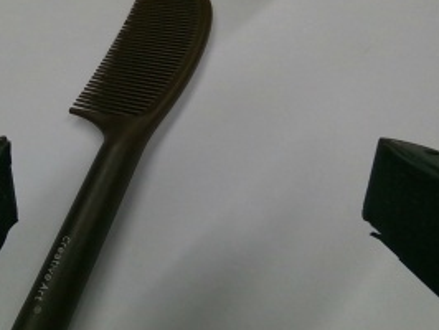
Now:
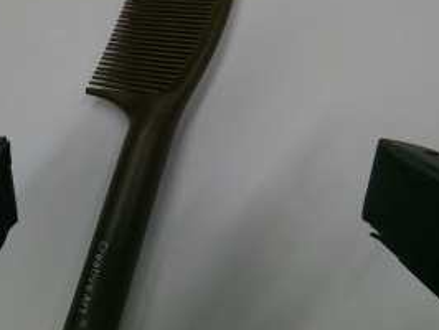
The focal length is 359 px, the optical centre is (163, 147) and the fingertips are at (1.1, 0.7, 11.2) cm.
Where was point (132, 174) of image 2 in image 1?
[101, 181]
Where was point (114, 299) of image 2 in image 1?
[70, 290]
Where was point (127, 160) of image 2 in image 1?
[98, 169]
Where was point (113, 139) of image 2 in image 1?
[87, 152]
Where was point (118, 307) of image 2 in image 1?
[72, 299]
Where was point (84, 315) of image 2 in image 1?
[40, 302]
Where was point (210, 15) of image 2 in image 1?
[184, 57]
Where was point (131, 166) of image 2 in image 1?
[100, 174]
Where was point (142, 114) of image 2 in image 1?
[116, 133]
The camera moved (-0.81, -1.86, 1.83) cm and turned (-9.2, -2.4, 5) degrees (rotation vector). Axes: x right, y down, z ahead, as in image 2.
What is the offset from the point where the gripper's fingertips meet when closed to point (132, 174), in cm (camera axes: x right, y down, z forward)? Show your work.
Same point in image 1: (101, 181)
Lens distortion: small
Without the rotation = (101, 181) rotated by (9.2, 2.4, -5) degrees = (117, 128)
Parallax in y = 128 - 174 = -46 px
Pixels from centre = 128 - 147 = -19 px
Depth = (focal length * move down - pixels from centre * move ahead) / parallax = (359 * (-1.86) - (-19) * 1.83) / (-46) = (-667.74 - (-34.77)) / (-46) = -632.97 / (-46) = 13.8 cm
Right of the camera = (x - centre x) * depth / focal length = (132 - 163) * 13.8 / 359 = -1.2 cm
Down from the camera = (y - centre y) * depth / focal length = (174 - 147) * 13.8 / 359 = 1.0 cm
From the fingertips = (right, down, depth) - fingertips = (-1.2, 1.0, 13.8) - (1.1, 0.7, 11.2) = (-2.3, 0.3, 2.6) cm
Would the fingertips close on that exact spot? no
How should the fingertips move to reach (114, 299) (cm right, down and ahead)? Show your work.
Same point in image 1: (70, 290)
Lens distortion: small
Without the rotation = (70, 290) rotated by (9.2, 2.4, -5) degrees = (100, 232)
Parallax in y = 232 - 299 = -67 px
Pixels from centre = 232 - 147 = 85 px
Depth = (focal length * move down - pixels from centre * move ahead) / parallax = (359 * (-1.86) - 85 * 1.83) / (-67) = (-667.74 - 155.55) / (-67) = -823.29 / (-67) = 12.3 cm
Right of the camera = (x - centre x) * depth / focal length = (114 - 163) * 12.3 / 359 = -1.7 cm
Down from the camera = (y - centre y) * depth / focal length = (299 - 147) * 12.3 / 359 = 5.2 cm
From the fingertips = (right, down, depth) - fingertips = (-1.7, 5.2, 12.3) - (1.1, 0.7, 11.2) = (-2.8, 4.5, 1.1) cm
Would the fingertips close on that exact spot? no
